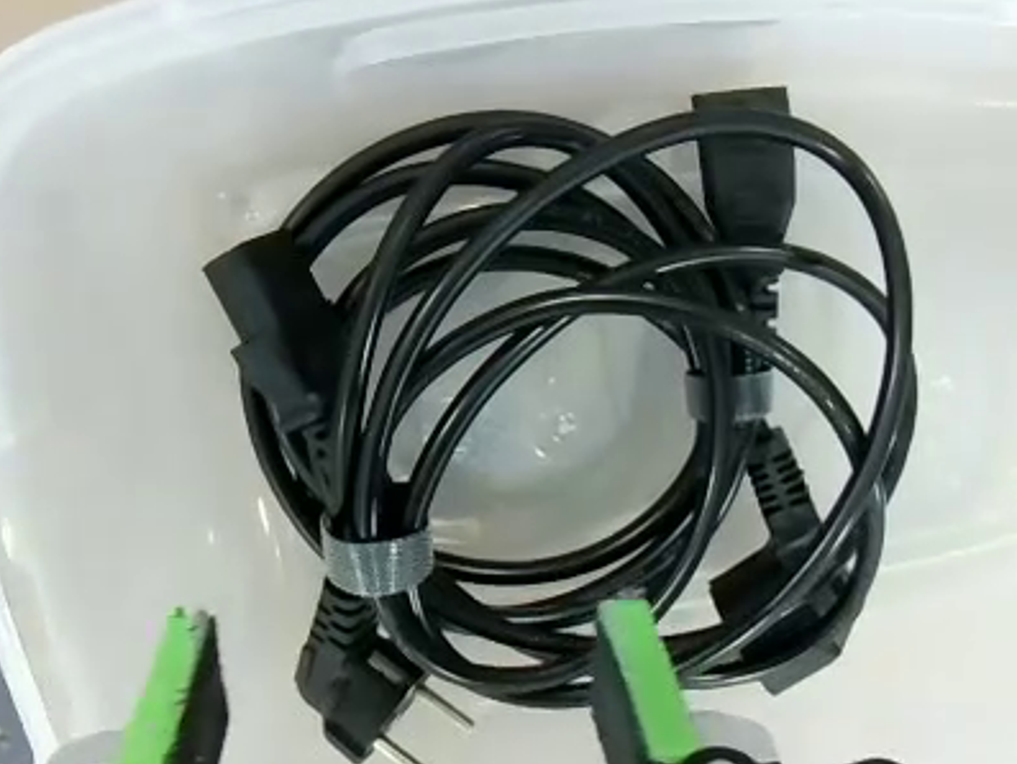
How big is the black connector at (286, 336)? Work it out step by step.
Physical size ≈ 4.1 cm
Opposite edges: (246, 241), (322, 418)
Size in pixels = √((322 − 246)² + (418 − 241)²) = 193 px
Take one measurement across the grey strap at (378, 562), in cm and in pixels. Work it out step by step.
Physical size ≈ 2.4 cm
Opposite edges: (324, 562), (434, 562)
Size in pixels = 434 − 324 = 110 px
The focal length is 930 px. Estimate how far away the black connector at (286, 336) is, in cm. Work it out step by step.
Distance from the camera = focal length × physical size / size in pixels = 930 × 4.1 / 193 = 19.8 cm
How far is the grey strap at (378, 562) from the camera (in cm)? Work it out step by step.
Distance from the camera = focal length × physical size / size in pixels = 930 × 2.4 / 110 = 20.3 cm
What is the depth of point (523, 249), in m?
0.214
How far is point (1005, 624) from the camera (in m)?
0.252
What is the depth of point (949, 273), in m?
0.230
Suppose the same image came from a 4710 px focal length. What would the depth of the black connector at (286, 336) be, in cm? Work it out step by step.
Distance from the camera = focal length × physical size / size in pixels = 4710 × 4.1 / 193 = 100.1 cm
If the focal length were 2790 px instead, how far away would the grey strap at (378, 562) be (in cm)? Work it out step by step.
Distance from the camera = focal length × physical size / size in pixels = 2790 × 2.4 / 110 = 60.9 cm
